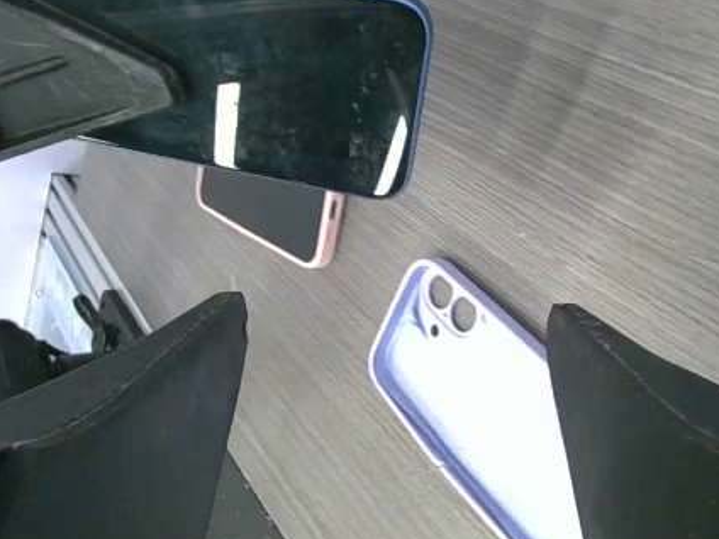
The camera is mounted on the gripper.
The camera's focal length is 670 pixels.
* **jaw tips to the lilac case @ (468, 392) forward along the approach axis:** 5.6 cm
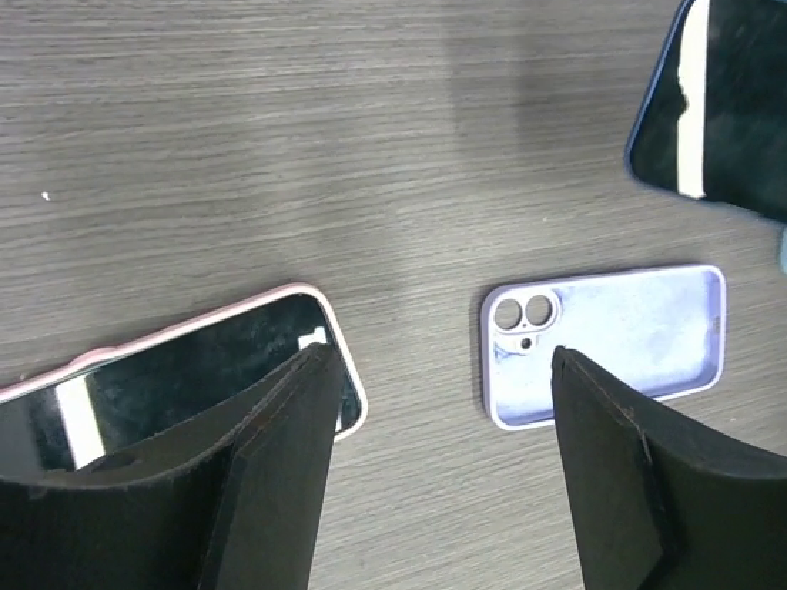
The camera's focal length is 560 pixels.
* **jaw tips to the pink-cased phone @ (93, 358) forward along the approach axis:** 3.8 cm
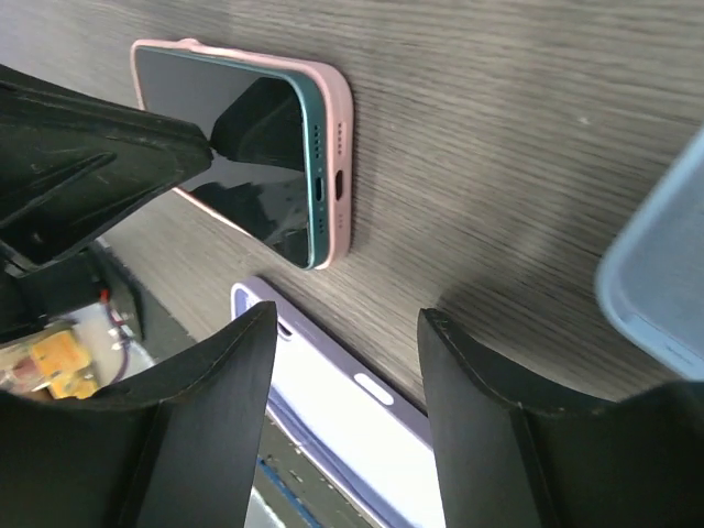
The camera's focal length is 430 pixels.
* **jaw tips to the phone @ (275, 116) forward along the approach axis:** 5.0 cm
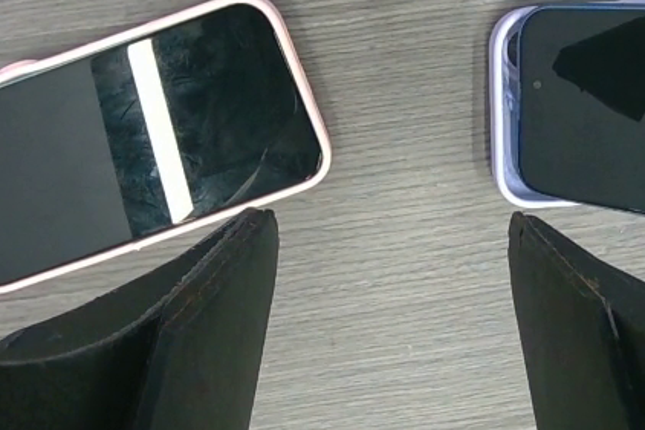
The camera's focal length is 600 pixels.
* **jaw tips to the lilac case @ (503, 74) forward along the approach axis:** 8.6 cm
